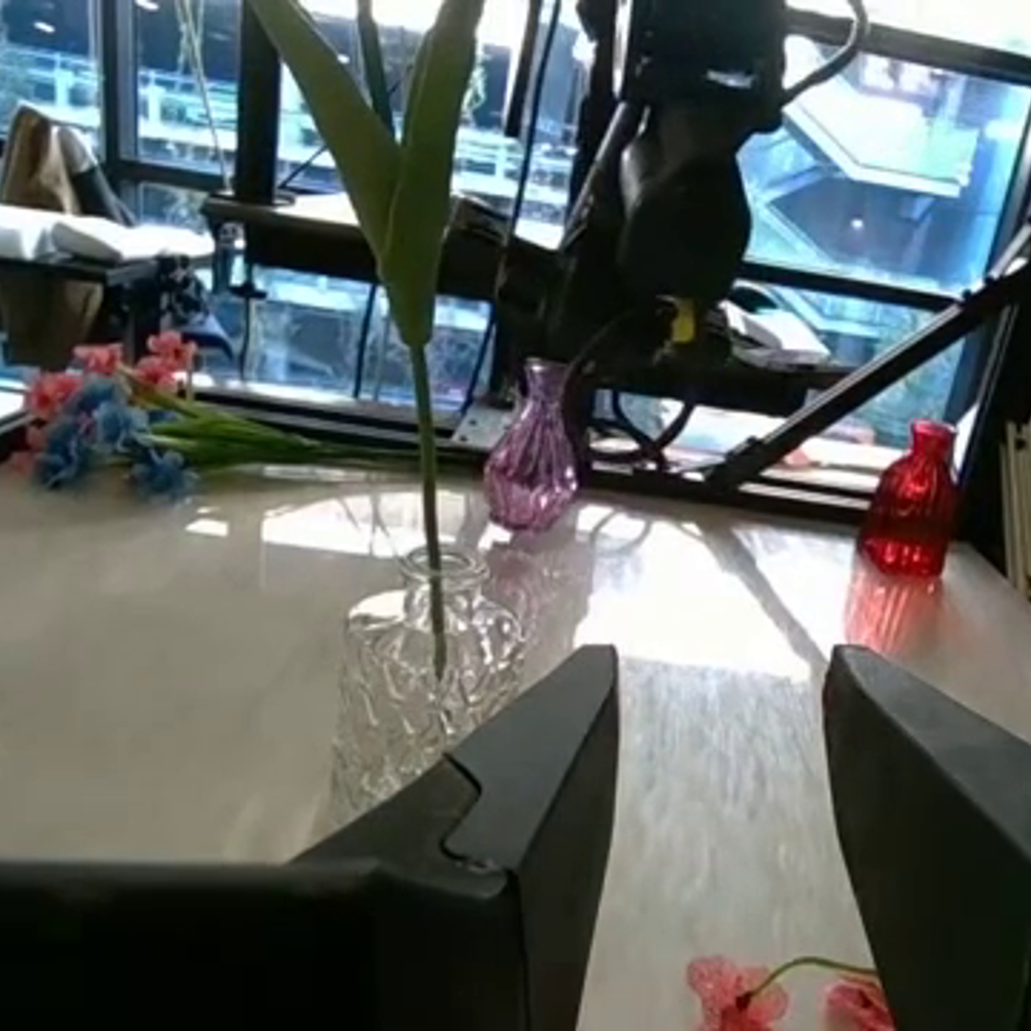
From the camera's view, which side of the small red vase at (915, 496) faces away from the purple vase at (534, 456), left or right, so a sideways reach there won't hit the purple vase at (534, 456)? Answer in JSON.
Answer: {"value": "right"}
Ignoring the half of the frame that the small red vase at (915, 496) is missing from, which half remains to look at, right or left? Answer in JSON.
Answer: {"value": "right"}
